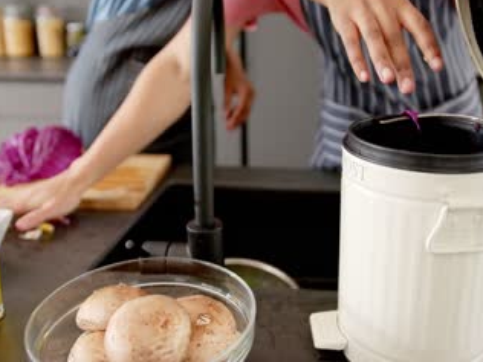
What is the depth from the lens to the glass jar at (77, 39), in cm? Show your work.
Edges: (73, 21), (73, 56)
Real span across the view ≈ 14.4 cm
Apparent span = 56 − 21 = 35 px
Focal length ≈ 580 px
Distance from the camera = focal length × real span ÷ apparent span = 580 × 14.4 ÷ 35 = 238.6 cm
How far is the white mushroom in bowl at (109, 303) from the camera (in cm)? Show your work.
Edges: (82, 330), (134, 285)
Real span across the view ≈ 6.0 cm
Apparent span = √((134 − 82)² + (330 − 285)²) = 69 px
Distance from the camera = focal length × real span ÷ apparent span = 580 × 6.0 ÷ 69 = 50.4 cm
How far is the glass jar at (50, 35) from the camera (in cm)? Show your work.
Edges: (49, 5), (51, 58)
Real span across the view ≈ 22.0 cm
Apparent span = √((51 − 49)² + (58 − 5)²) = 53 px
Distance from the camera = focal length × real span ÷ apparent span = 580 × 22.0 ÷ 53 = 240.8 cm
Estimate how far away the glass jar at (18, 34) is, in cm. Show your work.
Edges: (16, 3), (20, 58)
Real span across the view ≈ 22.6 cm
Apparent span = √((20 − 16)² + (58 − 3)²) = 55 px
Distance from the camera = focal length × real span ÷ apparent span = 580 × 22.6 ÷ 55 = 238.3 cm
